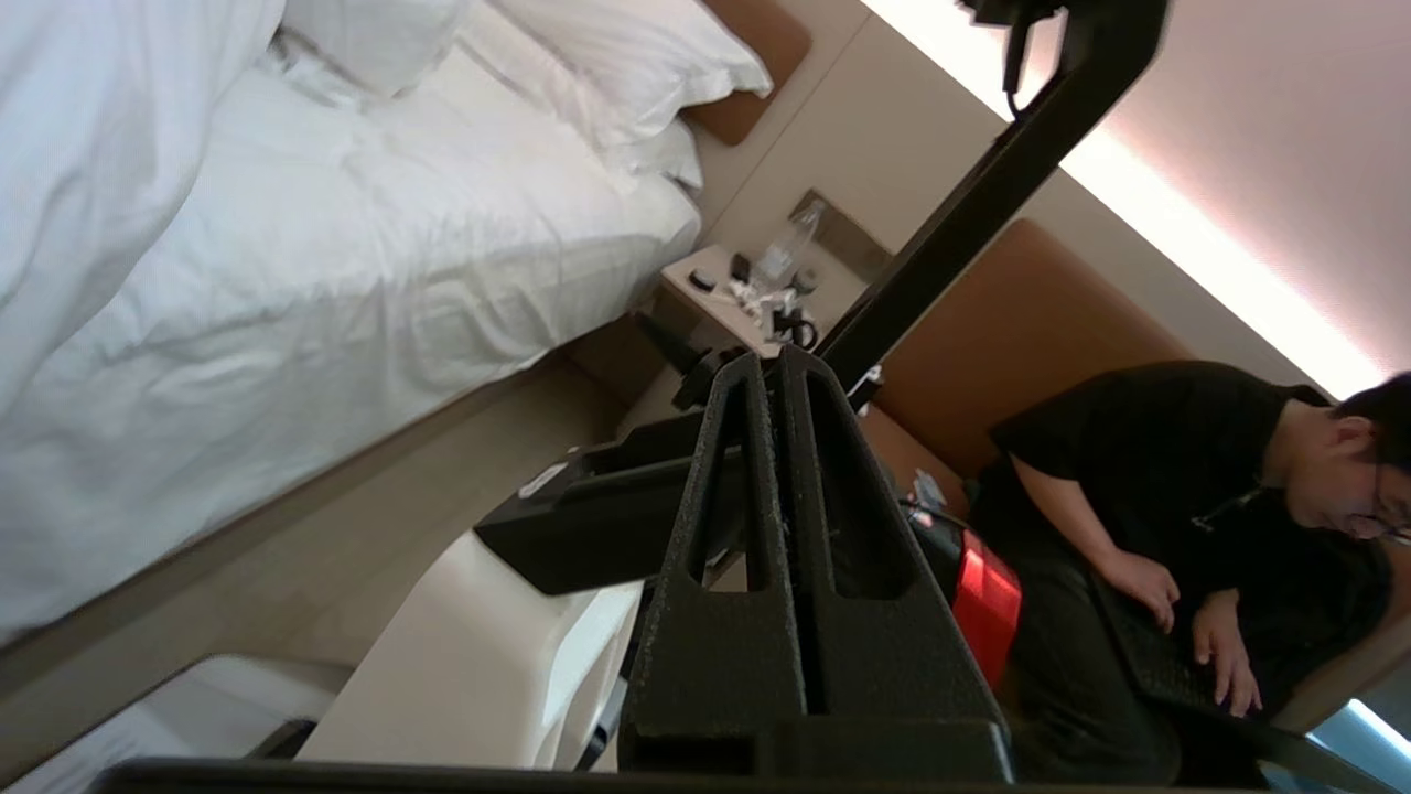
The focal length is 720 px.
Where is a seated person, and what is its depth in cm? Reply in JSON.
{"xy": [1169, 519], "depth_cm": 120.9}
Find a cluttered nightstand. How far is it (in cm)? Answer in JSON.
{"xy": [721, 292], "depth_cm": 148.3}
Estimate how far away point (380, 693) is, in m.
0.295
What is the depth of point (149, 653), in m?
0.738
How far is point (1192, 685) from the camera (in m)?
1.115
